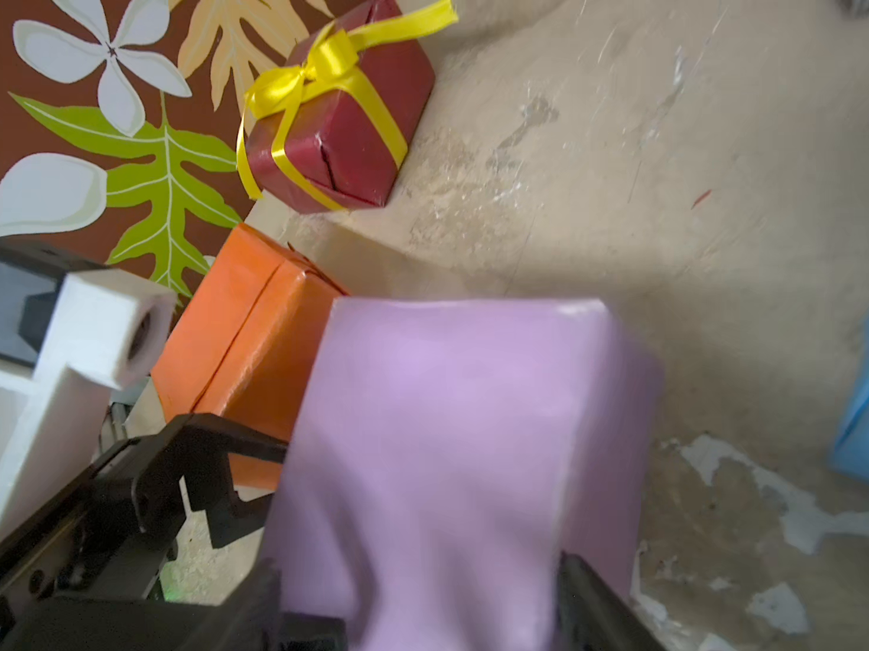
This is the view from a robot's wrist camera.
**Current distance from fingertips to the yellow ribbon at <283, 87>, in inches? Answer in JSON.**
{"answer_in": 14.6}

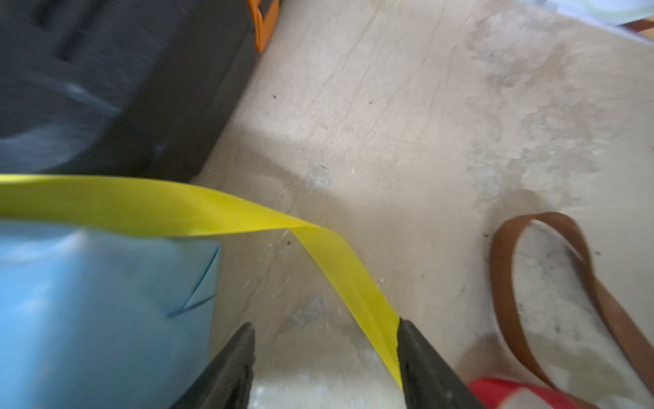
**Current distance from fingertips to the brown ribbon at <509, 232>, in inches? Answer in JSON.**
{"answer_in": 4.7}

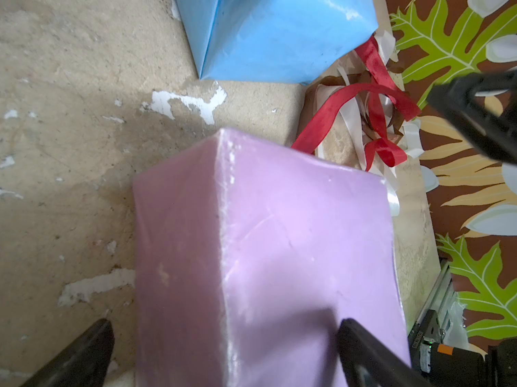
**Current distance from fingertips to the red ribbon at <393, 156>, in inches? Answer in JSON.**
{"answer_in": 13.0}

